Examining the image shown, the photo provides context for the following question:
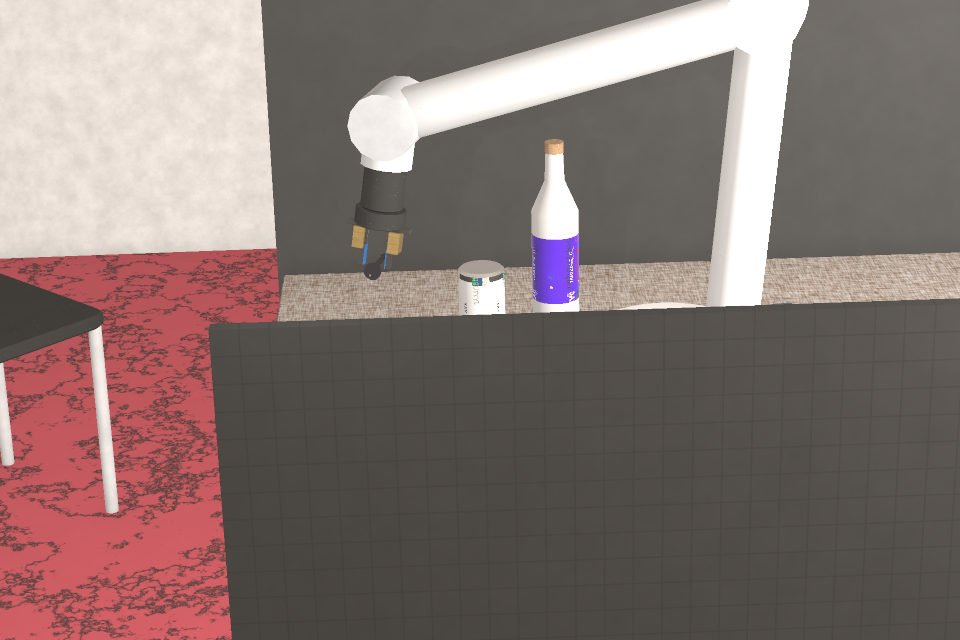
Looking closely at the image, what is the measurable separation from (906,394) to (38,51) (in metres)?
3.90

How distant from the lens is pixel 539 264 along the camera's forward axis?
340.0 centimetres

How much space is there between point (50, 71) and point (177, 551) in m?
2.04

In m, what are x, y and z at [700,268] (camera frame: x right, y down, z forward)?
(0.382, -0.089, 3.671)

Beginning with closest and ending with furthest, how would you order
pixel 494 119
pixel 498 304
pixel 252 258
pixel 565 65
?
pixel 565 65 < pixel 498 304 < pixel 494 119 < pixel 252 258

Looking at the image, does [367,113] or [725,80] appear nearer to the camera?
[367,113]

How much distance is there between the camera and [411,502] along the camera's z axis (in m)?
2.61

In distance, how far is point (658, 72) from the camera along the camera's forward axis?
3580mm

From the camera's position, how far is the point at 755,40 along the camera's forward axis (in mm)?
2779

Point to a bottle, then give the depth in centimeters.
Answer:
(555, 239), 337.3 centimeters

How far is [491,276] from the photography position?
3.35 m

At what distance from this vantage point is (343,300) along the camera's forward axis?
3.57 meters

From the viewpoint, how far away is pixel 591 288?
3591mm

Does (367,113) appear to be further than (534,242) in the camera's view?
No

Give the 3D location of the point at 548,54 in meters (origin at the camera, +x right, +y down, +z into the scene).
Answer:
(0.094, -0.364, 2.900)

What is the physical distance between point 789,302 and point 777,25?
2.340ft

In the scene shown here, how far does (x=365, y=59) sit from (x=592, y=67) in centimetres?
76.9

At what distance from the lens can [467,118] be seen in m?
2.96
